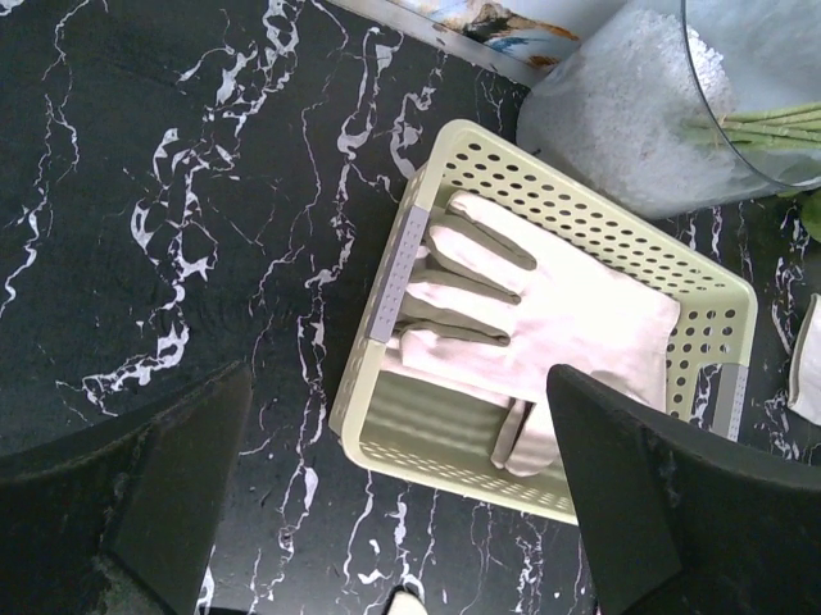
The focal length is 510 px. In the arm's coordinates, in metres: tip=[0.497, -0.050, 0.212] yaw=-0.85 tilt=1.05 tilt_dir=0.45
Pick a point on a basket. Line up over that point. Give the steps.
Basket: at (429, 441)
Going straight down, the gripper lands at: (273, 372)
Gap right in the image ≈ 0.110 m
Gap up in the image ≈ -0.049 m
Image right, in the arm's axes = (cos(yaw), sin(yaw)) = (cos(-0.85), sin(-0.85)) = (0.660, -0.751)
Image up, in the arm's axes = (-sin(yaw), cos(yaw)) = (0.751, 0.660)
Move = gap right × image right + gap up × image up = 0.110 × (0.660, -0.751) + (-0.049) × (0.751, 0.660) = (0.036, -0.115) m
Goal = tip + move = (0.497, -0.050) + (0.036, -0.115) = (0.533, -0.165) m
Length of the move = √(0.036² + (-0.115)²) = 0.121 m
Lined up before the move (within 0.02 m)? 0.121 ≥ 0.02, so no
